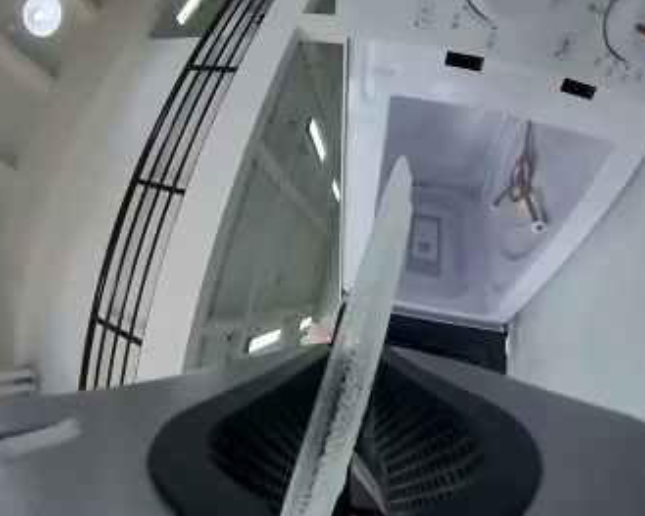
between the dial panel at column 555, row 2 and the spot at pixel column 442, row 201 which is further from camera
spot at pixel column 442, row 201
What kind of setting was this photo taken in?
Indoors, in a white-walled room
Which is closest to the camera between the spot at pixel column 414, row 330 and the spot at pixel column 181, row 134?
spot at pixel column 414, row 330
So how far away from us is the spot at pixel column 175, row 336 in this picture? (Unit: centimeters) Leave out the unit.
240
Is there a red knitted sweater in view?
No, there isn't.
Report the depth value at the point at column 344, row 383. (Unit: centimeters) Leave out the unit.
10
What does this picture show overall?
A close-up gripper view of a long, pale, translucent strip in front of an open white compartment, with a panel of dials at the top and a black barred railing on the left.
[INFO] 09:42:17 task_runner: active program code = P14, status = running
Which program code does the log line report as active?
The active program code is P14.
